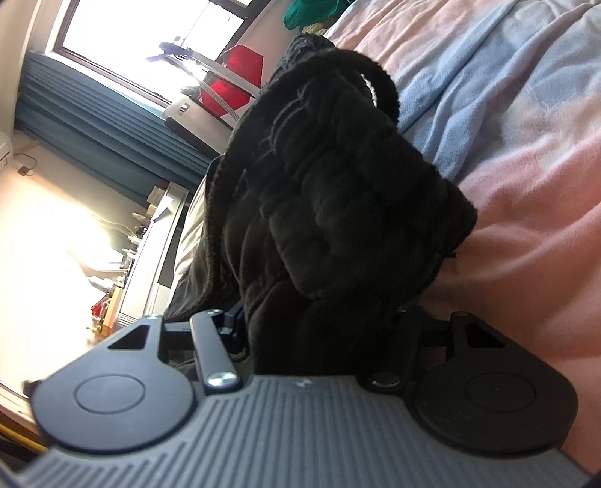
the spot at pixel (x=466, y=61) observed depth (centimetres) = 17.6
distance camera to the spot at pixel (x=485, y=52) (centimetres) = 16.0
farther object (the spot at pixel (x=313, y=7) | the spot at pixel (x=191, y=159)) = spot at pixel (x=191, y=159)
the spot at pixel (x=212, y=343) depth value (centimetres) = 7.4
distance to the spot at pixel (x=408, y=41) minus distance to the spot at pixel (x=446, y=117) (centimetres) = 9.8
line length the spot at pixel (x=408, y=41) to the spot at pixel (x=313, y=7) (centimetres) = 122.4
